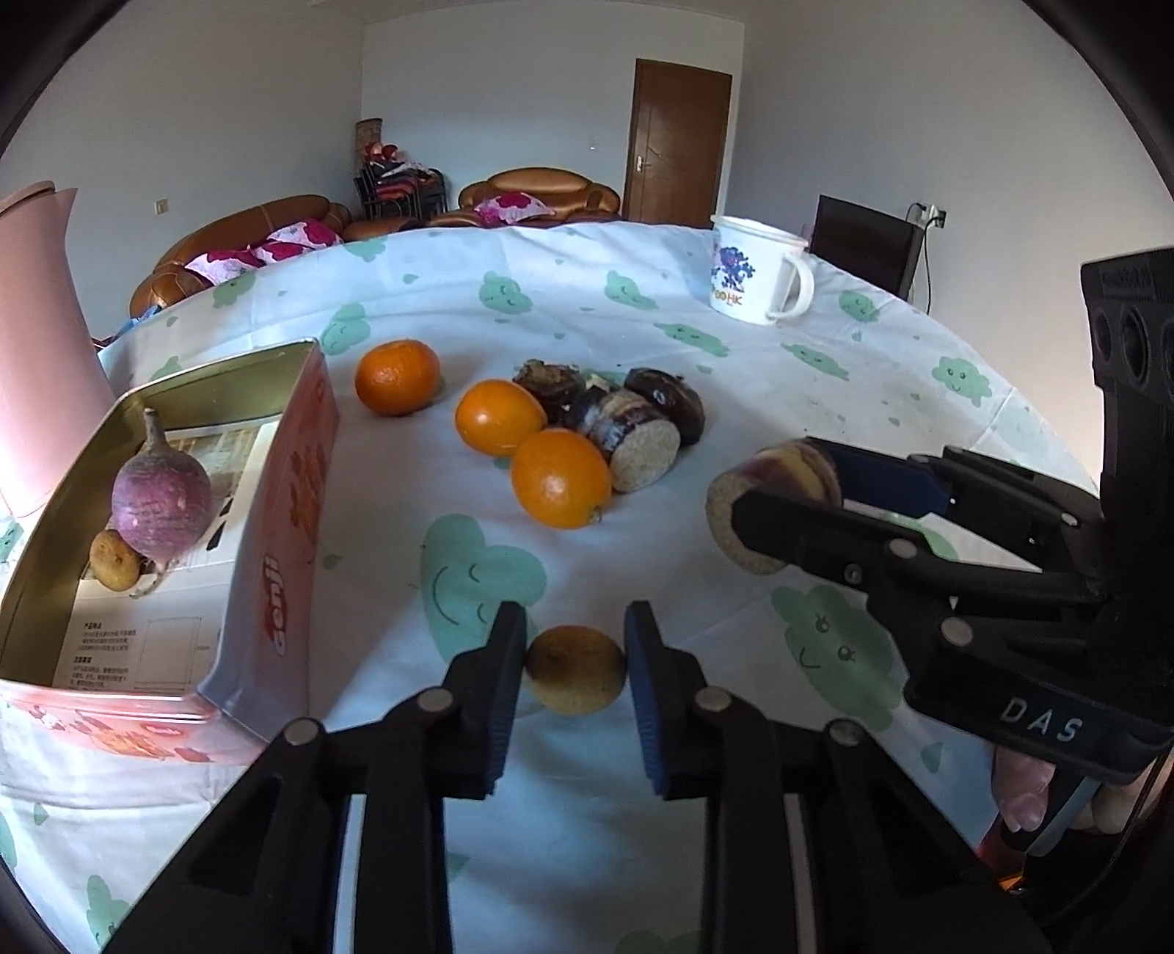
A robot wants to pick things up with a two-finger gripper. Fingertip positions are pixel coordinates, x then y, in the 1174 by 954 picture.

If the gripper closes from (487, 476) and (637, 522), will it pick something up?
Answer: Yes

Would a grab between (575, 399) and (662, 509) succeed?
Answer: Yes

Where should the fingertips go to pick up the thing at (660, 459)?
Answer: [[564, 402], [696, 493]]

